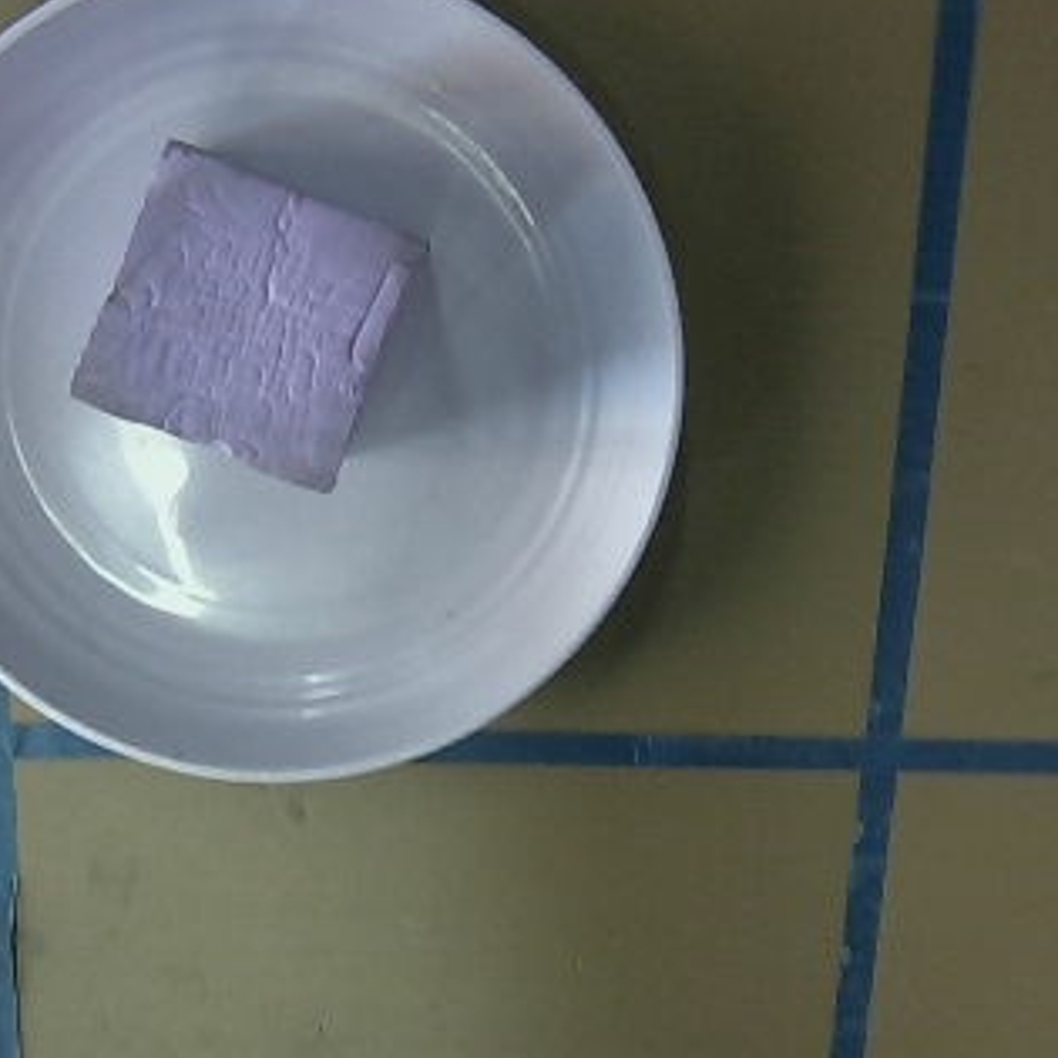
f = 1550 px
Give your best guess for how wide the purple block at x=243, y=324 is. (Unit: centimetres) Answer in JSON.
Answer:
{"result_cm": 5.8}
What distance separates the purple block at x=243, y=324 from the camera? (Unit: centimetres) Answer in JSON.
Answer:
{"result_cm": 33.8}
